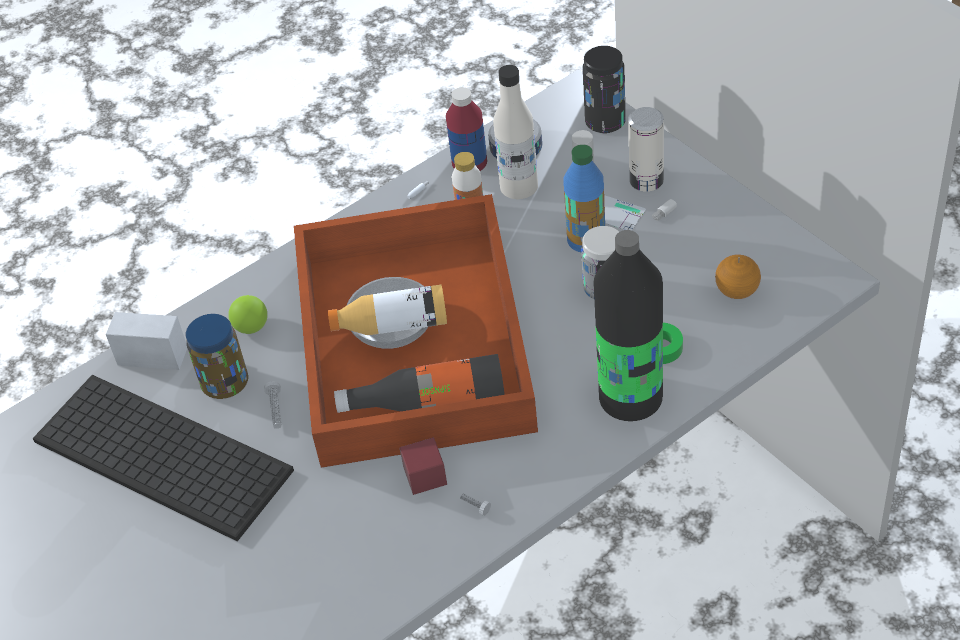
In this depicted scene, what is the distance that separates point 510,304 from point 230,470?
449 mm

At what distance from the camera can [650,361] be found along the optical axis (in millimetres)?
2118

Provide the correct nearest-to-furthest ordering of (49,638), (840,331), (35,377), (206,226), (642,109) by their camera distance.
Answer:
(49,638) → (642,109) → (840,331) → (35,377) → (206,226)

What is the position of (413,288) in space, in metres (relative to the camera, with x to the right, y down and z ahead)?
(-0.094, -0.044, 2.275)

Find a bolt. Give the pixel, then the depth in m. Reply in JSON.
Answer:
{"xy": [480, 505], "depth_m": 2.113}

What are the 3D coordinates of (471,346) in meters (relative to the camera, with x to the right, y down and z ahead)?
(-0.012, 0.038, 2.310)

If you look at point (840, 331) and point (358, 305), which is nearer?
point (358, 305)

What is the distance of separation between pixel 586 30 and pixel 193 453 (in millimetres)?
2086

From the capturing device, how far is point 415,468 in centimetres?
211.7

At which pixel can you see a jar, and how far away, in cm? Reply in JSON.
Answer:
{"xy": [216, 356], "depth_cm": 221.6}

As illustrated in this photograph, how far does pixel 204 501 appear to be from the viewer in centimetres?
214.9

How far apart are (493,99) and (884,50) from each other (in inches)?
67.31

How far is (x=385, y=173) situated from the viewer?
12.097ft

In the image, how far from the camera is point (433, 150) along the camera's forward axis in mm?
3725

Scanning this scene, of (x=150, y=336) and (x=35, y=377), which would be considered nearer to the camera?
(x=150, y=336)

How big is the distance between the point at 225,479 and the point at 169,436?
11.7 cm

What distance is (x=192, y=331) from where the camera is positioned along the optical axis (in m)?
2.224

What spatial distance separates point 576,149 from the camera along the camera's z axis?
7.578 ft

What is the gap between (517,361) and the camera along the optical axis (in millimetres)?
2190
